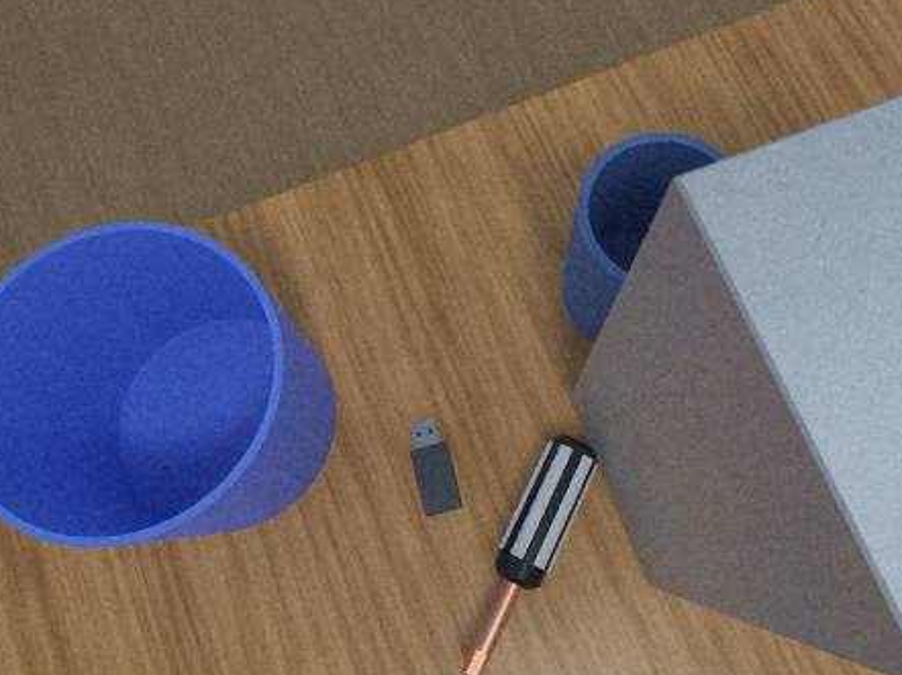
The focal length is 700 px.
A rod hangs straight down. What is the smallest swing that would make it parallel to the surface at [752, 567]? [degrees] ~0°
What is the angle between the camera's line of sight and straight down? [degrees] ~16°
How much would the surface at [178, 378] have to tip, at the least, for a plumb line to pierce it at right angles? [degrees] ~0°
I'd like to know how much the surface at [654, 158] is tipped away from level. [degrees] ~90°
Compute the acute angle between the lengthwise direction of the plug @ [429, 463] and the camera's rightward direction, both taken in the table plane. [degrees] ~75°
